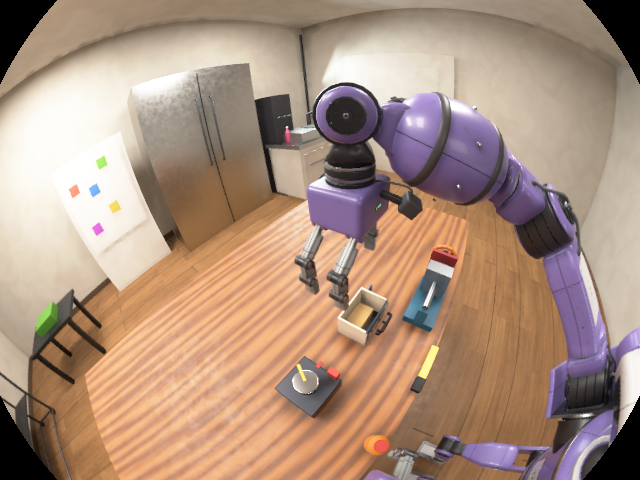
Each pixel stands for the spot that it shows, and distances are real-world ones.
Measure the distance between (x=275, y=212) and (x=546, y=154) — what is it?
14.294ft

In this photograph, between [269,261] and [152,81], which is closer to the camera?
[269,261]

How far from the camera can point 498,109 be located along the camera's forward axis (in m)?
1.988

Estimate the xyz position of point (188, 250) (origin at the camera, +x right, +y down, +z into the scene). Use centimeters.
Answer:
(-170.0, 13.6, 241.4)

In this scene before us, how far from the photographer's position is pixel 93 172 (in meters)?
1.261

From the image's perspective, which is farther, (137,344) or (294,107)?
(294,107)

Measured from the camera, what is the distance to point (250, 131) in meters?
2.487

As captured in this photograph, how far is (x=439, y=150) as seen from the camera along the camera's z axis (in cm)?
16.4

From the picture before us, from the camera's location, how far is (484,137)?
0.150 metres

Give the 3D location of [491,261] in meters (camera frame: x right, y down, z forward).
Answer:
(1.859, 0.233, 1.798)

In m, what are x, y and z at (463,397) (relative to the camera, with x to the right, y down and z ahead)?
(0.940, 1.032, 0.910)

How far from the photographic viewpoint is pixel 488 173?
16.3cm

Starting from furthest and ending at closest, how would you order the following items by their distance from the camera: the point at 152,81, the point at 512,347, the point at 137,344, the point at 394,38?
the point at 394,38
the point at 152,81
the point at 512,347
the point at 137,344

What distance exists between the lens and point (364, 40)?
254.2 cm

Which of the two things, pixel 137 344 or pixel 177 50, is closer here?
pixel 137 344

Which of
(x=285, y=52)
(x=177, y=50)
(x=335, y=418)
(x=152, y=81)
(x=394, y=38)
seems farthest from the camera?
(x=285, y=52)

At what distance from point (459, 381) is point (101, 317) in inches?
143.86

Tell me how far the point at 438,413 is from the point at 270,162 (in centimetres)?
350.5

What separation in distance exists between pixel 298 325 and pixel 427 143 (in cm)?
67.1

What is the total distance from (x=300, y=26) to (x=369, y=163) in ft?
16.313

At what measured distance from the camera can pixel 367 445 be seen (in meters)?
0.315

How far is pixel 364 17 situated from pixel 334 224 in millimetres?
4380

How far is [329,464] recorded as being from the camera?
328 millimetres
